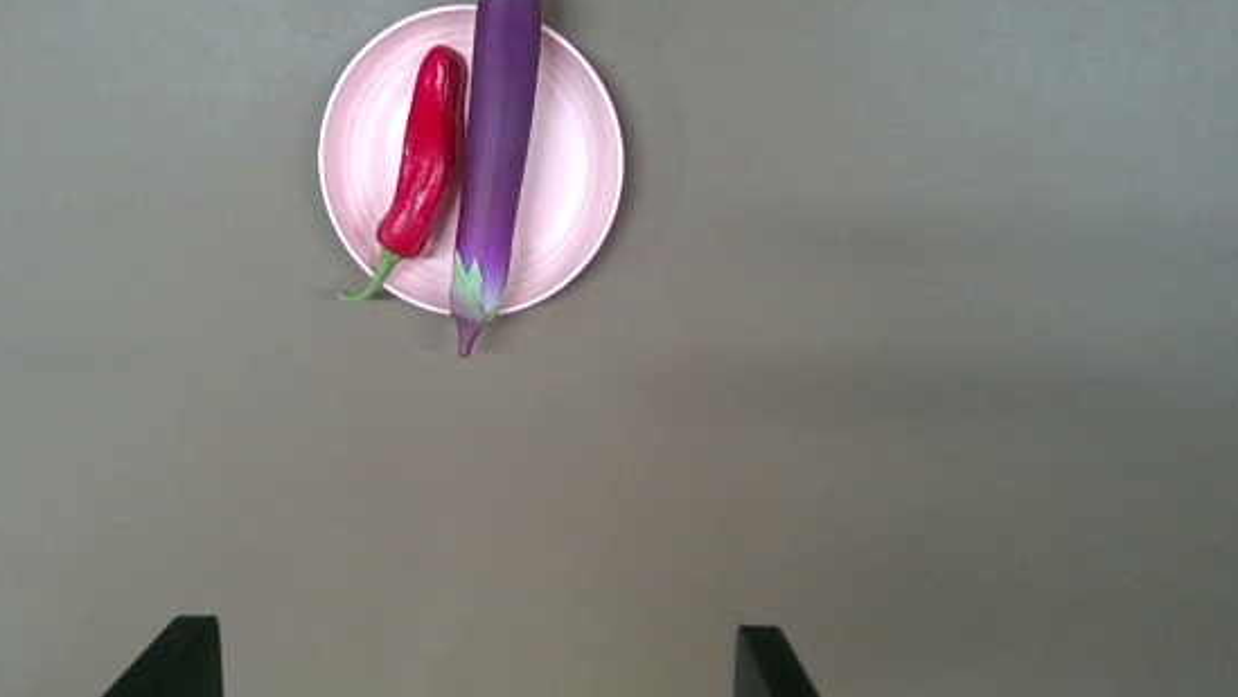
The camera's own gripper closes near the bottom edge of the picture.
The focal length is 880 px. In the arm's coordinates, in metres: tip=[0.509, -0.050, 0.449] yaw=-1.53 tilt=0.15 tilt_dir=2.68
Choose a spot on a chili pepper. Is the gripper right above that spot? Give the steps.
Chili pepper: at (434, 116)
Going straight down, the gripper lands at: (566, 291)
Gap right in the image ≈ -0.078 m
Gap up in the image ≈ 0.118 m
Image right, in the arm's axes = (cos(yaw), sin(yaw)) = (cos(-1.53), sin(-1.53)) = (0.041, -0.999)
Image up, in the arm's axes = (-sin(yaw), cos(yaw)) = (0.999, 0.041)
Move = gap right · image right + gap up · image up = -0.078 · (0.041, -0.999) + 0.118 · (0.999, 0.041) = (0.115, 0.083) m
New position = tip + move = (0.509, -0.050) + (0.115, 0.083) = (0.624, 0.033) m
Length of the move = √(0.115² + 0.083²) = 0.142 m
Lined up (within 0.02 m)? 0.142 ≥ 0.02, so no
